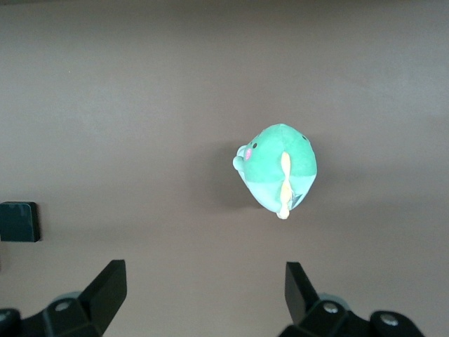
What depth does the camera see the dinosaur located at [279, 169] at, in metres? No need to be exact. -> 0.36 metres
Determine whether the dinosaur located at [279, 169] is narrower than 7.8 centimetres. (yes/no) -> no
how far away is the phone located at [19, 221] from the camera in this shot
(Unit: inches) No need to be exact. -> 22 inches
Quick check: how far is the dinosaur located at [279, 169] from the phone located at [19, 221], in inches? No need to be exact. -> 21 inches
